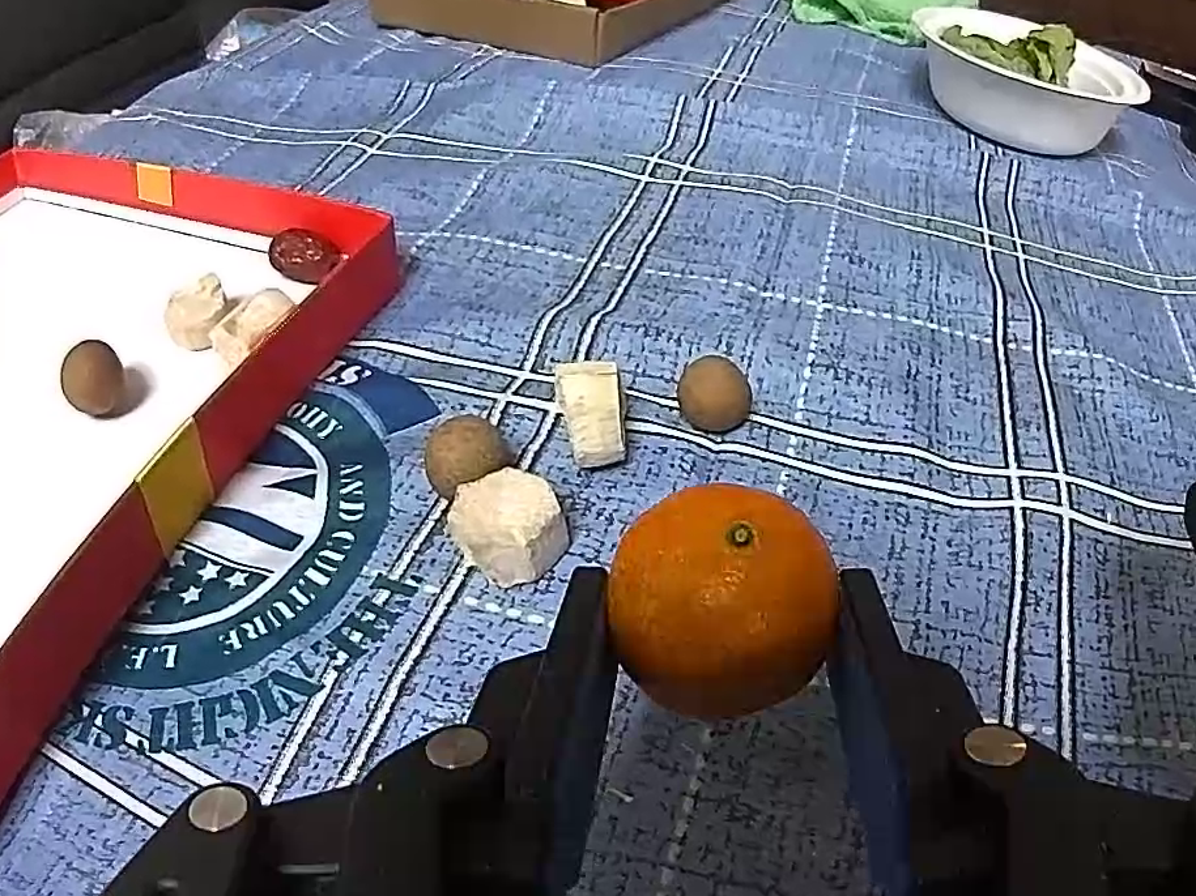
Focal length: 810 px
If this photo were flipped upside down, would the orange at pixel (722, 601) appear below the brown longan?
no
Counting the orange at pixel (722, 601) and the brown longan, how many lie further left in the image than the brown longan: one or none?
none
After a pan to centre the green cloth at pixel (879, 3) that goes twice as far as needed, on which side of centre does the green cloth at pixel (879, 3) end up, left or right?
left
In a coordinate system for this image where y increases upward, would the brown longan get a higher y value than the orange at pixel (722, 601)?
yes
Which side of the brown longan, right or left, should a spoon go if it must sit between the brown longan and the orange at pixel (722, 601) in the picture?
right
